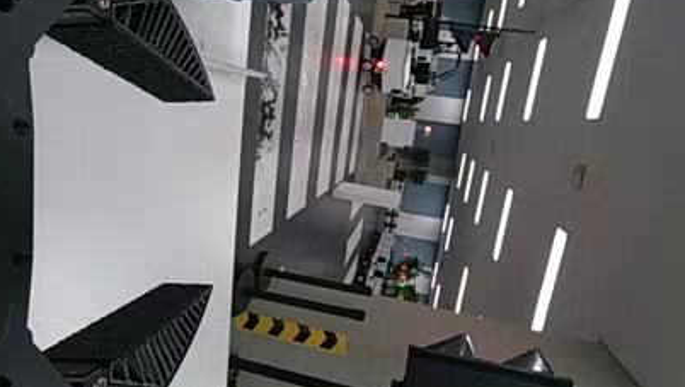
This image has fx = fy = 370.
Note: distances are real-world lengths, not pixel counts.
How much is the distance from the spot at (x=142, y=196) to the spot at (x=241, y=307)? -> ~2.31 m
Is the spot at (x=69, y=316) in front of the spot at (x=334, y=46), as seen from the camera? (yes/no) -> yes
Measure the spot at (x=69, y=316) to the spot at (x=402, y=271), straight line. -> ~10.87 m
Camera distance of the spot at (x=241, y=307)? -> ~2.57 m
